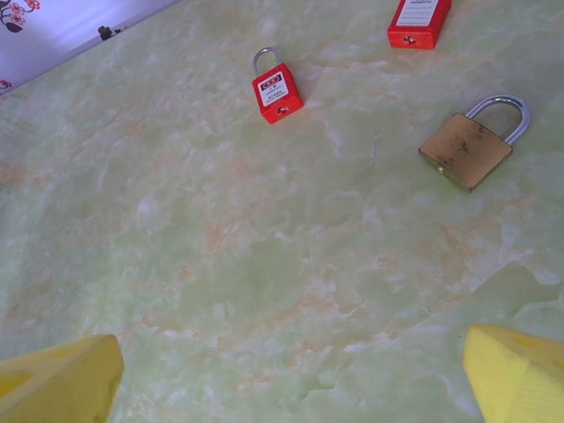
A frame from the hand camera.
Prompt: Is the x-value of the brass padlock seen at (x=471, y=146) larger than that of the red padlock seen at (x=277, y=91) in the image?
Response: yes

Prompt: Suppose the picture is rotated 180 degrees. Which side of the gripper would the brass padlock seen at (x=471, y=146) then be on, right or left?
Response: left

